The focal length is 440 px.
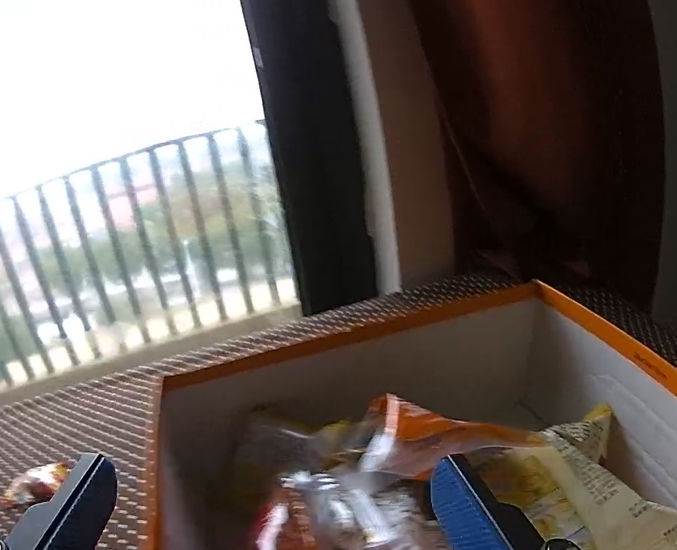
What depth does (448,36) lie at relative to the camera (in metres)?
0.462

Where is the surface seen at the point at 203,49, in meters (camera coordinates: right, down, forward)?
(-0.187, -0.350, 0.591)

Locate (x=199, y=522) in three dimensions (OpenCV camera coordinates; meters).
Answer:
(-0.089, 0.162, 0.250)

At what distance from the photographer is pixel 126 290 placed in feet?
2.205

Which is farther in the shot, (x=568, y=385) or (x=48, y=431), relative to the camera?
(x=48, y=431)

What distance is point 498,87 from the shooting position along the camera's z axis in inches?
18.05

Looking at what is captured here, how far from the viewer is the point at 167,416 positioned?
0.841 ft

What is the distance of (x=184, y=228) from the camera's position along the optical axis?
26.65 inches

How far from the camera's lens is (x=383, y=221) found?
0.631m

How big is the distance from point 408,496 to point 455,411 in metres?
0.162

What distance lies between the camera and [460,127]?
502 millimetres

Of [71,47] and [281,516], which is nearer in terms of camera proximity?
[281,516]

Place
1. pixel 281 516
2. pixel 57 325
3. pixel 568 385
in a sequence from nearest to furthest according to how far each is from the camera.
1. pixel 281 516
2. pixel 568 385
3. pixel 57 325

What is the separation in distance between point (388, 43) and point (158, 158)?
1.221 ft

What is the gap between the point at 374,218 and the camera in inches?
25.62

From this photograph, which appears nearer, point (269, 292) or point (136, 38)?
point (136, 38)

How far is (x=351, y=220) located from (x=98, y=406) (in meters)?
0.441

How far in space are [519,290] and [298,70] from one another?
0.443 meters

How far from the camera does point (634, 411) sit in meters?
0.223

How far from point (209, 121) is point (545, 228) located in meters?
0.497

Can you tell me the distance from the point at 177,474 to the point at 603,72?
586mm

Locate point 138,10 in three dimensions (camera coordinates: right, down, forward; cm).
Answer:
(-27.3, -41.2, 53.2)

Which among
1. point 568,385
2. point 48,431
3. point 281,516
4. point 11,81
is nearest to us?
point 281,516
